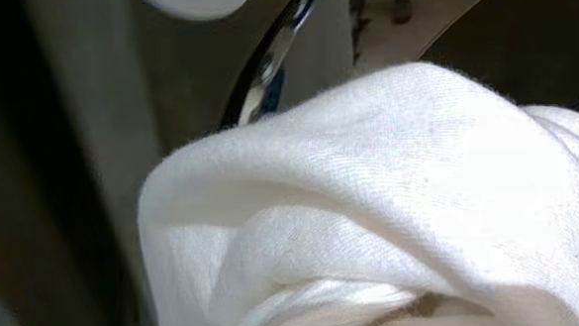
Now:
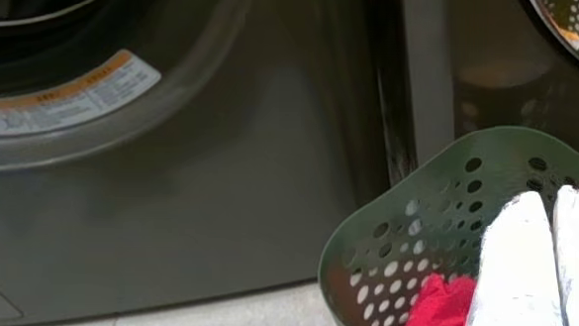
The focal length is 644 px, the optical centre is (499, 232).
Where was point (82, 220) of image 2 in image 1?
out of view
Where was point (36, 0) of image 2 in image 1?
out of view
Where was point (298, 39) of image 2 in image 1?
out of view
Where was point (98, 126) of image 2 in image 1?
out of view
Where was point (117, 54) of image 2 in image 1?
out of view
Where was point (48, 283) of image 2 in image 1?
out of view
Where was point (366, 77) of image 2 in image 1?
out of view
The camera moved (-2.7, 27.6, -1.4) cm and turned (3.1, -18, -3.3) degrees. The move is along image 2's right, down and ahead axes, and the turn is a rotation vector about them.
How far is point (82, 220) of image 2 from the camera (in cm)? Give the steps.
In image 1: out of view, so can't triangulate
Estimated depth: about 66.1 cm
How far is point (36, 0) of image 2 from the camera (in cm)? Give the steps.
In image 1: out of view, so can't triangulate
Estimated depth: about 75.0 cm
